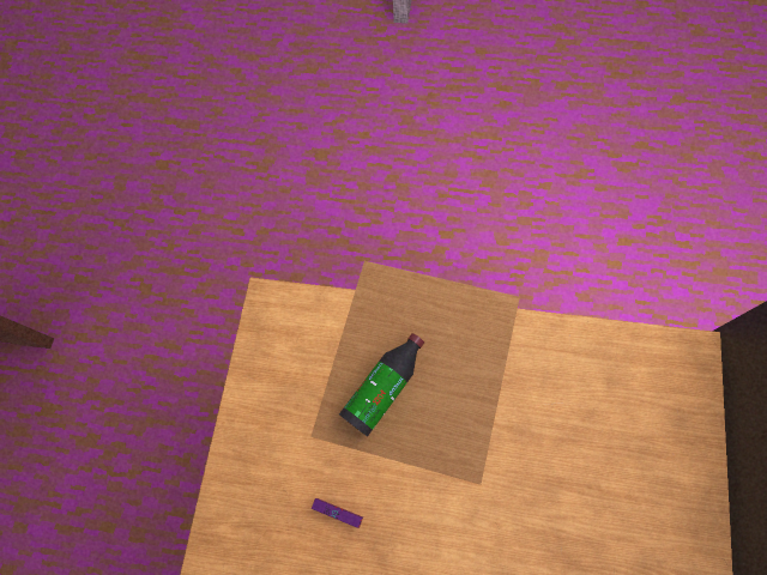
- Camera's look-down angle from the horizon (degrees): 70
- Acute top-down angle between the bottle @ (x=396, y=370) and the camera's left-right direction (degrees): 53
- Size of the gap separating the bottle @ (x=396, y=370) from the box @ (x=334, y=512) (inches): 5.0
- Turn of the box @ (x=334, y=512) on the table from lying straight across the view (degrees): 21
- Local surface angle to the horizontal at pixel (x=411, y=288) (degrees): 0
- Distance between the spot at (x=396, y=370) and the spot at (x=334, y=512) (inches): 10.3
